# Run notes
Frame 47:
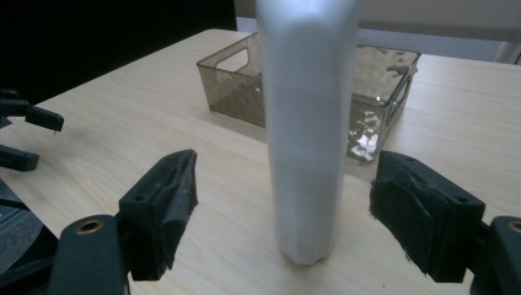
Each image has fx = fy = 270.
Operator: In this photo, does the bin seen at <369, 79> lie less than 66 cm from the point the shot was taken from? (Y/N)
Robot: Y
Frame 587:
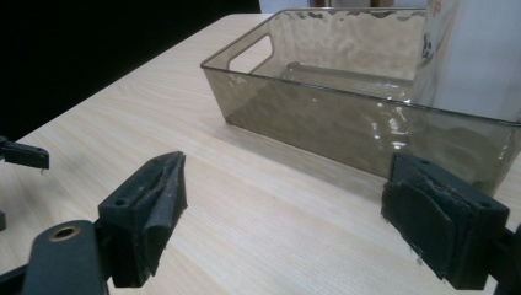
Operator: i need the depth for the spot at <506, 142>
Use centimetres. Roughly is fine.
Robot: 14 cm
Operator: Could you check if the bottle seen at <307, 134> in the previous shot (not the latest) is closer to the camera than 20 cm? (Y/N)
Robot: Y
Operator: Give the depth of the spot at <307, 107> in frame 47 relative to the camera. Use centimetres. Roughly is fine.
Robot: 13 cm
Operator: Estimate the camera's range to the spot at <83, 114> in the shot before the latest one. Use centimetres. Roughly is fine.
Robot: 45 cm
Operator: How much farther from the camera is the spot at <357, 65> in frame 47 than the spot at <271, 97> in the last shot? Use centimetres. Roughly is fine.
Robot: 16 cm
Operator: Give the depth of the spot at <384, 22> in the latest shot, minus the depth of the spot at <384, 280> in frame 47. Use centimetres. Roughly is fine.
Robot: 8 cm
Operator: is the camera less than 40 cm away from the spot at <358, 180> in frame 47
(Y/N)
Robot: Y
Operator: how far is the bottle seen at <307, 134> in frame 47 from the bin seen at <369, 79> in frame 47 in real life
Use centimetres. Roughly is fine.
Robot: 31 cm
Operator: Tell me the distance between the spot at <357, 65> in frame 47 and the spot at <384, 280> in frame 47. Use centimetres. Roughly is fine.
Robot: 30 cm
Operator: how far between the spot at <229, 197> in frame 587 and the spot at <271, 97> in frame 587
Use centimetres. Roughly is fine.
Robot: 10 cm
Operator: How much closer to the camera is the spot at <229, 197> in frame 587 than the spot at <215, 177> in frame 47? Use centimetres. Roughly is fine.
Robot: 7 cm
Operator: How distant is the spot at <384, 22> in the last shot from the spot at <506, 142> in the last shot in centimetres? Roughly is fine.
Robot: 20 cm
